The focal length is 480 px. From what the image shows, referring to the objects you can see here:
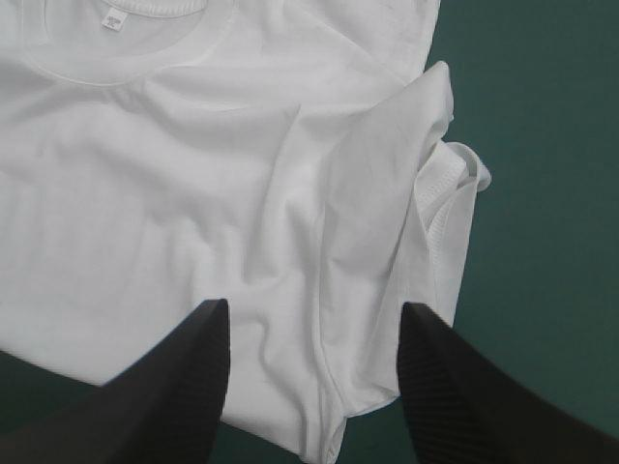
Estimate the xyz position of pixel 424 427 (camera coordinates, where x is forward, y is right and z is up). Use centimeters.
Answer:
(10.0, 2.4, -4.5)

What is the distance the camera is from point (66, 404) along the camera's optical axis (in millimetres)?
330

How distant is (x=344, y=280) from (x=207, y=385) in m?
0.213

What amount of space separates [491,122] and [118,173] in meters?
0.259

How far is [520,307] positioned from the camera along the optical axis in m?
0.288

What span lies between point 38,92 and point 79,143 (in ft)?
0.179

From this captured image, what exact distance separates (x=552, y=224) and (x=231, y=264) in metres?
0.205

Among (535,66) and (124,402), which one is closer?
(124,402)

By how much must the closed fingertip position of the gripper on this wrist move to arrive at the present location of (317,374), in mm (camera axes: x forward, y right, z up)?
(180, 4, -72)

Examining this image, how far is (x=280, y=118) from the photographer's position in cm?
33.5

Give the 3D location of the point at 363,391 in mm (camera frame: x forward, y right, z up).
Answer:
(293, 33, -111)

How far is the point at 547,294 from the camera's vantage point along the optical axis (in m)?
0.286

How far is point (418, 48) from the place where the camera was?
32.5cm

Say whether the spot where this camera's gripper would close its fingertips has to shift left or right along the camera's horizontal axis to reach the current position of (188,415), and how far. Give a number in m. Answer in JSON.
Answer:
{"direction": "left", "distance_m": 0.023}

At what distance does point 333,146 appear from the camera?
324 millimetres

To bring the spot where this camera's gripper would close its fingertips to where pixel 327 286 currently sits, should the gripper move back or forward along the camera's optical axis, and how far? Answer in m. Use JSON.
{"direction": "forward", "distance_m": 0.188}

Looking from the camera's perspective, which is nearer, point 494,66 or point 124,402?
point 124,402

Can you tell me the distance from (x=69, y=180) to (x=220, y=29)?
0.156m

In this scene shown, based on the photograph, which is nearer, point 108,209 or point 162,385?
point 162,385

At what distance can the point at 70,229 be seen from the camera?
1.134ft

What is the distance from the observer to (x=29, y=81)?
0.366 m

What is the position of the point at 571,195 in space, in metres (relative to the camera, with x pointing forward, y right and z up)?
(0.292, 0.159, 0.008)

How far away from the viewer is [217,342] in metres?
0.106

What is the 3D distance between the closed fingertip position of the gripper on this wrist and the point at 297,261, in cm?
19.5

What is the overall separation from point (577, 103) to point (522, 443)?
28.9 centimetres
